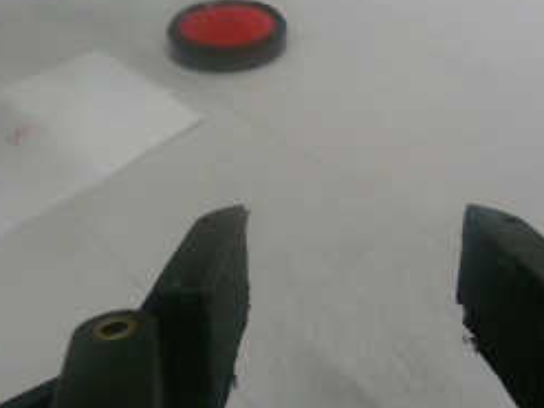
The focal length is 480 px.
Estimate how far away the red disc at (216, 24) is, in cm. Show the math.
True size ≈ 5.5 cm
Edge pixels: (179, 24), (274, 24)
Size in pixels = 274 - 179 = 95 px
Depth = focal length * true size / size in pixels = 480 * 5.5 / 95 = 27.8 cm
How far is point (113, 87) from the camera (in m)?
0.253
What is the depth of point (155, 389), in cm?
5.6
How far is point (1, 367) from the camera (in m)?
0.145
